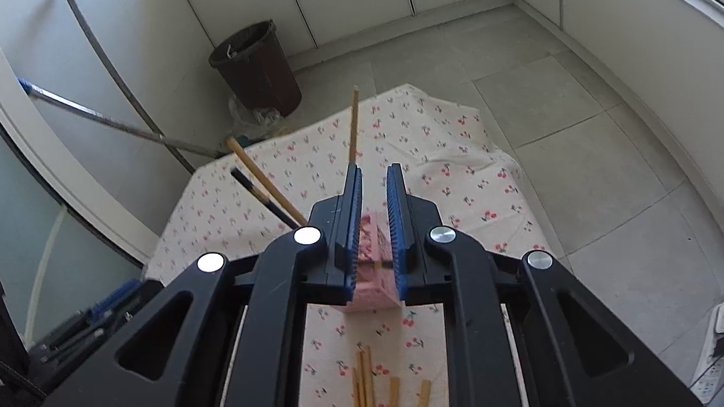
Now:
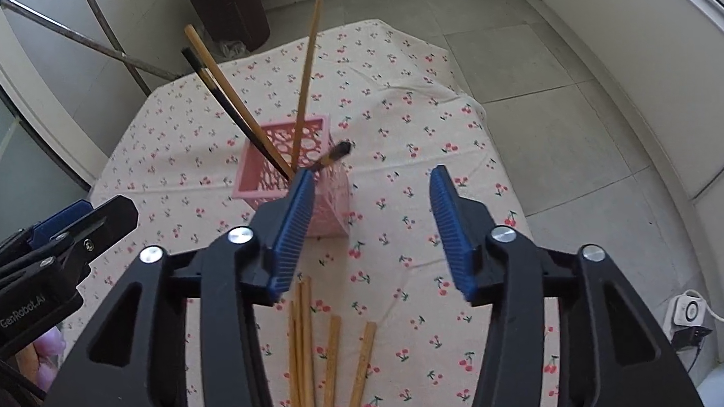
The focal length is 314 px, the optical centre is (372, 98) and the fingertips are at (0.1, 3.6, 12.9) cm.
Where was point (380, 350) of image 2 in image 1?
[435, 402]
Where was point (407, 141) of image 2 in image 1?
[448, 214]
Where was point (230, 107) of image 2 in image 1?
[274, 204]
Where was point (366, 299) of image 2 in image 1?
[421, 360]
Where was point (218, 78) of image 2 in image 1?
[258, 177]
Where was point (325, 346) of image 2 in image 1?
[386, 403]
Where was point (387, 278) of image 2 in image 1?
[439, 341]
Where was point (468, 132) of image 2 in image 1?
[505, 197]
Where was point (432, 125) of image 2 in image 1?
[471, 194]
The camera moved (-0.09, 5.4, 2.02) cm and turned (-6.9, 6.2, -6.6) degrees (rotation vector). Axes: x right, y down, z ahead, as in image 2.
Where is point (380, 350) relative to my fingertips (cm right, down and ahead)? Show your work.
Same point in image 1: (435, 402)
Lens distortion: too large to triangulate
Estimated depth ≈ 20.0 cm
Right of the camera ≈ 0.6 cm
Down from the camera ≈ 21.1 cm
From the fingertips = (right, down, depth) - fingertips = (0.6, 21.1, 20.0) - (0.1, 3.6, 12.9) = (0.5, 17.5, 7.1) cm
Would closing now pinch that exact spot? no
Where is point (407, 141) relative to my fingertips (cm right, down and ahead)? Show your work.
Same point in image 1: (448, 214)
Lens distortion: too large to triangulate
Estimated depth ≈ 35.3 cm
Right of the camera = (x - centre x) * depth / focal length = (407 - 372) * 35.3 / 314 = 3.9 cm
Down from the camera = (y - centre y) * depth / focal length = (141 - 98) * 35.3 / 314 = 4.8 cm
From the fingertips = (right, down, depth) - fingertips = (3.9, 4.8, 35.3) - (0.1, 3.6, 12.9) = (3.8, 1.2, 22.4) cm
Would closing now pinch that exact spot? no
